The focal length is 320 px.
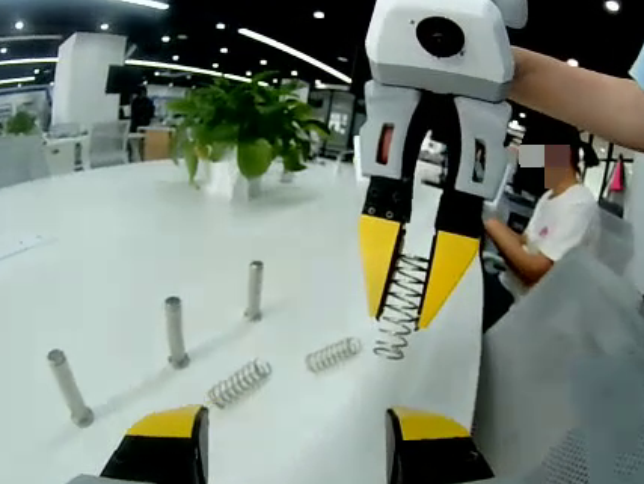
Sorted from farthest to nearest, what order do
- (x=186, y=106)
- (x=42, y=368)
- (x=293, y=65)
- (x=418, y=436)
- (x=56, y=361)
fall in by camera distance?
(x=293, y=65) → (x=186, y=106) → (x=42, y=368) → (x=56, y=361) → (x=418, y=436)

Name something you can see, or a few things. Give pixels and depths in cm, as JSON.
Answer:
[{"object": "loose spring", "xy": [237, 383], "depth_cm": 21.1}]

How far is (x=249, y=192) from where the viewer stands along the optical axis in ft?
2.390

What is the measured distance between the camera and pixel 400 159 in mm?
157

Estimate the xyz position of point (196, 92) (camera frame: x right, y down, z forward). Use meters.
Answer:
(-0.296, -0.378, 0.685)

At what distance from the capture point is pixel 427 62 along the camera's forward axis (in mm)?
136

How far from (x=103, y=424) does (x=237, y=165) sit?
59.6 cm

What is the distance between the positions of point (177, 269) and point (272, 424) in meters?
0.243

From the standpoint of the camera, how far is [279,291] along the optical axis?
355 mm

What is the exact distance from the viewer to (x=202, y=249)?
426mm

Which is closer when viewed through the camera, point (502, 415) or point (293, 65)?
point (502, 415)

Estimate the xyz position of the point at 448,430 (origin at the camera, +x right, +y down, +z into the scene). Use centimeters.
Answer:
(4.3, 5.9, 8.4)

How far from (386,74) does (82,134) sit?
11.708ft

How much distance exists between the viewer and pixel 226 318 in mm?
289

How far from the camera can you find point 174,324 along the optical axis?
0.201m

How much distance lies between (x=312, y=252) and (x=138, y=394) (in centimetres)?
33.9

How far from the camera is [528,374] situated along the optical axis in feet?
0.737

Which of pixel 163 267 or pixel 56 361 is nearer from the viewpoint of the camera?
pixel 56 361
